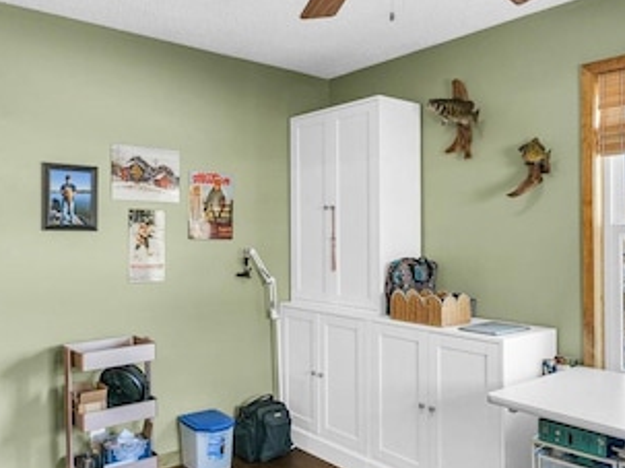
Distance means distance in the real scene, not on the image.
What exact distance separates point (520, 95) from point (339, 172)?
1.13m

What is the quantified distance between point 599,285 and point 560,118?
866mm

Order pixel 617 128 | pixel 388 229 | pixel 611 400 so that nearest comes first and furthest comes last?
pixel 611 400 → pixel 617 128 → pixel 388 229

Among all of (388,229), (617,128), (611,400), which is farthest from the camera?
(388,229)

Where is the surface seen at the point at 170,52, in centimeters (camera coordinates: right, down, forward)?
(-87, -111, 362)

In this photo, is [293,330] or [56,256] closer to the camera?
[56,256]

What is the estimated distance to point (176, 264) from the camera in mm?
3613

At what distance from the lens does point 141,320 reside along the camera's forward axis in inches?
136

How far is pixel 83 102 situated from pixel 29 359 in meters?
1.42

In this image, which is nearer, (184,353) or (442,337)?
(442,337)

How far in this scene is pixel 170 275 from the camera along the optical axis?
3.59 m

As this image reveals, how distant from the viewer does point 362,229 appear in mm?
3619

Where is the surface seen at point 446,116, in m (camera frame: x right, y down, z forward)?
(0.76, -0.67, 3.45)

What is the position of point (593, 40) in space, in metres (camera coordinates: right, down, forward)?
(1.37, -0.95, 2.99)

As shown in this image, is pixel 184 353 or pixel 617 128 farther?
pixel 184 353

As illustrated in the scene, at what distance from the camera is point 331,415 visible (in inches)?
145

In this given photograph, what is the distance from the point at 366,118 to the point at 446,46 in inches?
26.0

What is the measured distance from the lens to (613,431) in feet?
6.75

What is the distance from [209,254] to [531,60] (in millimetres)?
2172

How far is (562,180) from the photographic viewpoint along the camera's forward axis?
3095 mm

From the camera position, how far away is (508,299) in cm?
332

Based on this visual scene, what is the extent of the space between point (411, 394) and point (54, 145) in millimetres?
2333

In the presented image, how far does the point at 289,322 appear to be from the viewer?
3.98 meters
